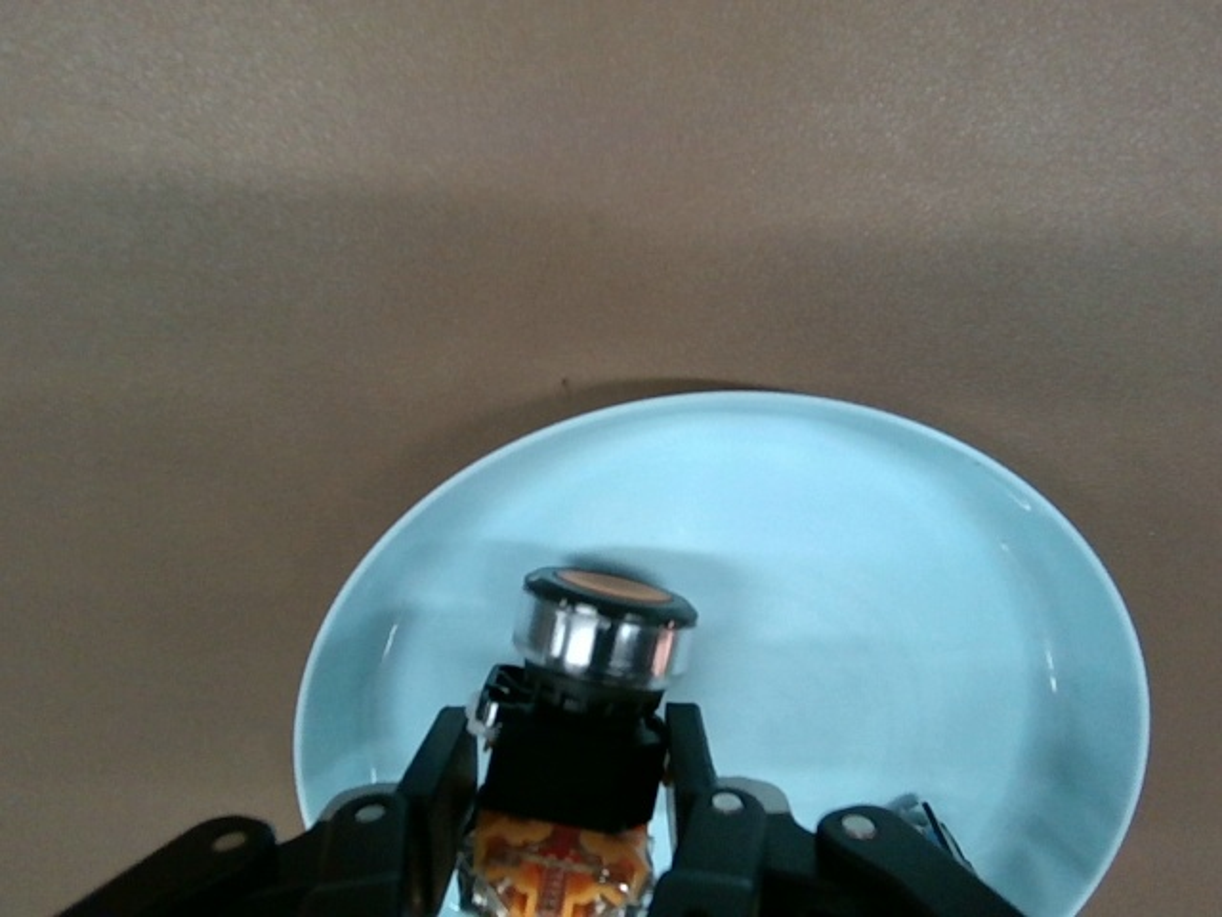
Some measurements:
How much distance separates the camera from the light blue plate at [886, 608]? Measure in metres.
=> 0.162 m
